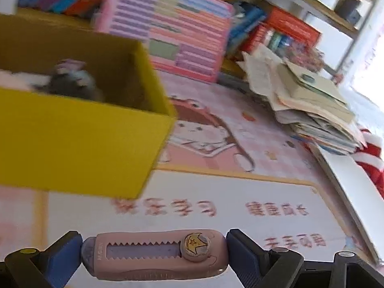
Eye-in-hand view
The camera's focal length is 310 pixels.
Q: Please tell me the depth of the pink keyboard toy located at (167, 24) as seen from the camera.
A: Measured from the camera, the pink keyboard toy located at (167, 24) is 647 millimetres away.
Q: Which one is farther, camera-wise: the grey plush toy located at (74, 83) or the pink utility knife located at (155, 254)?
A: Between the grey plush toy located at (74, 83) and the pink utility knife located at (155, 254), the more distant from the lens is the grey plush toy.
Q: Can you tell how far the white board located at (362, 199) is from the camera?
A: The distance between the camera and the white board located at (362, 199) comes out to 553 millimetres.
